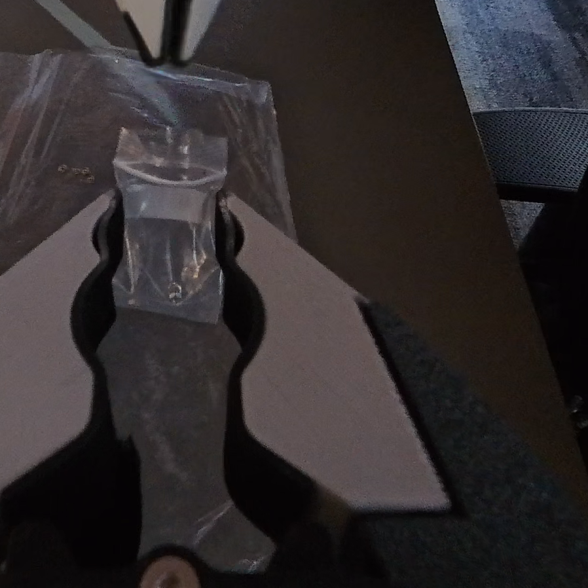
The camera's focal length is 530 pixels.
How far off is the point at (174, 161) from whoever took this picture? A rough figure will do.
Around 5 inches.
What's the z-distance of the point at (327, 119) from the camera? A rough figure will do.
It's 11 inches away.
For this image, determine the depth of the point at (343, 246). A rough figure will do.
10 inches, roughly.
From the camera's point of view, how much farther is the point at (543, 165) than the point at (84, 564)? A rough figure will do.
Around 11 inches deeper.
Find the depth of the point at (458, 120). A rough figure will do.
That's 12 inches.
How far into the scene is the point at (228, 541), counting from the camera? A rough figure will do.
It's 7 inches away.
